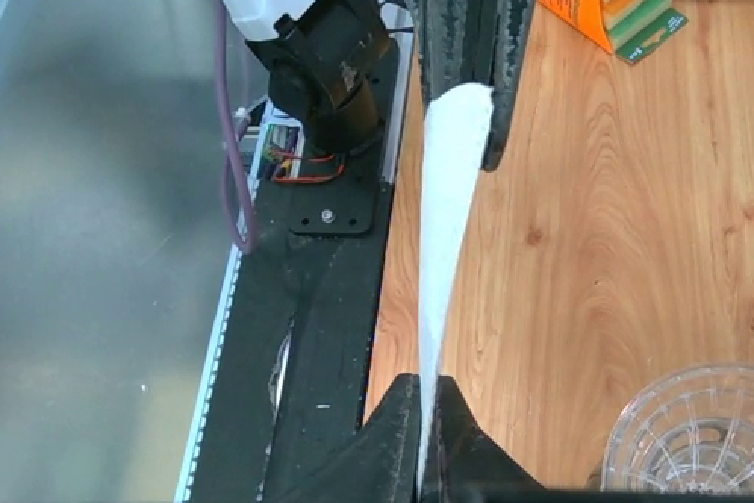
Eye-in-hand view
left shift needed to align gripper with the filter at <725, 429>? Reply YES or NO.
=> NO.
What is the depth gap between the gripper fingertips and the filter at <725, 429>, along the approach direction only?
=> 3 inches.
